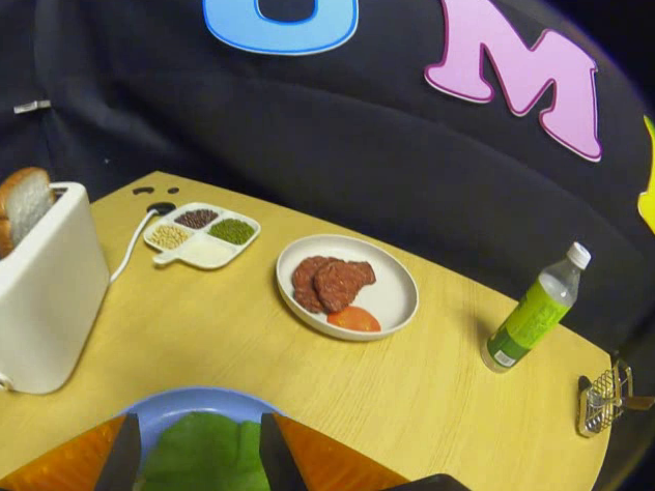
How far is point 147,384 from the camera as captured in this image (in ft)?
0.889

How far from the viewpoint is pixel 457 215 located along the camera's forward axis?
576mm

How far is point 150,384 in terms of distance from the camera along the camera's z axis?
0.272 metres

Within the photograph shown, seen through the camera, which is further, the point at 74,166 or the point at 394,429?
the point at 74,166

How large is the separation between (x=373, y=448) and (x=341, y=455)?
9.30 inches

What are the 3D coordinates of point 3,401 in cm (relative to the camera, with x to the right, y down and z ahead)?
(-31.0, 17.8, 18.6)

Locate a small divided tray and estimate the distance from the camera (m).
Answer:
(200, 234), 0.480 m

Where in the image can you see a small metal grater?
[605, 400]

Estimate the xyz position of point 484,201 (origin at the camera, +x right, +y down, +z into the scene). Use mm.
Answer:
(281, -93, 543)

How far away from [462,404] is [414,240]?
35.5cm

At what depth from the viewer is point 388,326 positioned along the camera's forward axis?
419 millimetres

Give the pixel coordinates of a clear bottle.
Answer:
(536, 309)

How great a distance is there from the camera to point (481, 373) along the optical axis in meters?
0.393

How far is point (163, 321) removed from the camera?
1.135ft

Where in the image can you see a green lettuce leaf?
[207, 484]

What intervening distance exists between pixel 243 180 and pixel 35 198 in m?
0.476

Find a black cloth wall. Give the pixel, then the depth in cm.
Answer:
(258, 132), 61.0 cm

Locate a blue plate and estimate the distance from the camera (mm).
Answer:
(196, 405), 249 mm

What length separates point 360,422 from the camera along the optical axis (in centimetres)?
30.5

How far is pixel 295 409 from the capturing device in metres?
0.300

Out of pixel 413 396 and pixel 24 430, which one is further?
pixel 413 396

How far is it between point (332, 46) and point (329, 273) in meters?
0.417

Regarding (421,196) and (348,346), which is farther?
(421,196)
